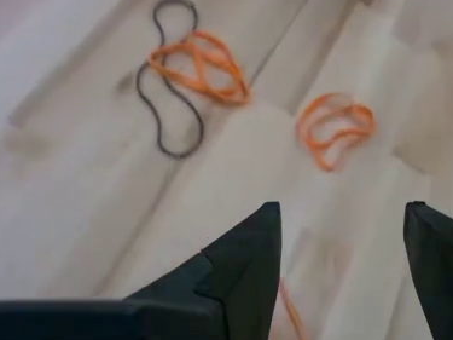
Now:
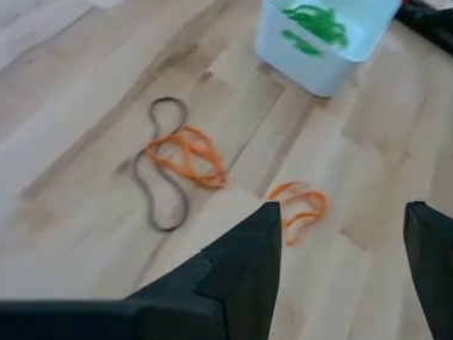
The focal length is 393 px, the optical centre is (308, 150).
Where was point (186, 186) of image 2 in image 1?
[201, 103]
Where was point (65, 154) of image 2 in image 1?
[57, 70]
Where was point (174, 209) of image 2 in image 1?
[187, 131]
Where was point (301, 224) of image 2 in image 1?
[343, 144]
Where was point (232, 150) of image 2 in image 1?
[255, 59]
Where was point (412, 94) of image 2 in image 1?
out of view
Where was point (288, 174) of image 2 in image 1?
[325, 85]
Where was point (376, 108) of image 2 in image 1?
[435, 1]
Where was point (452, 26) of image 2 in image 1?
out of view
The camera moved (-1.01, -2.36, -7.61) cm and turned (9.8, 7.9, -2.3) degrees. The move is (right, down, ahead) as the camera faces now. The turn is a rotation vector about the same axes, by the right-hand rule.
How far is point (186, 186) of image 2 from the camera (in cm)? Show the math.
Match in image 1: (201, 103)
Lens distortion: small
Corrected for the turn = (201, 103) rotated by (-9.8, -7.9, 2.3) degrees = (142, 164)
Disparity in x = 142 - 186 = -44 px
Pixels from centre = 142 - 308 = -166 px
Depth = (focal length · move right - pixels from centre · move ahead) / disparity = (393 · (-1.01) - (-166) · (-7.61)) / (-44) = (-396.93 - 1263.26) / (-44) = -1660.19 / (-44) = 37.7 cm
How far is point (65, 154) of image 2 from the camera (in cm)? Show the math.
Match in image 1: (57, 70)
Lens distortion: small
Corrected for the turn = (57, 70) rotated by (-9.8, -7.9, 2.3) degrees = (-17, 122)
Disparity in x = -17 - 65 = -82 px
Pixels from centre = -17 - 308 = -325 px
Depth = (focal length · move right - pixels from centre · move ahead) / disparity = (393 · (-1.01) - (-325) · (-7.61)) / (-82) = (-396.93 - 2473.25) / (-82) = -2870.18 / (-82) = 35.0 cm
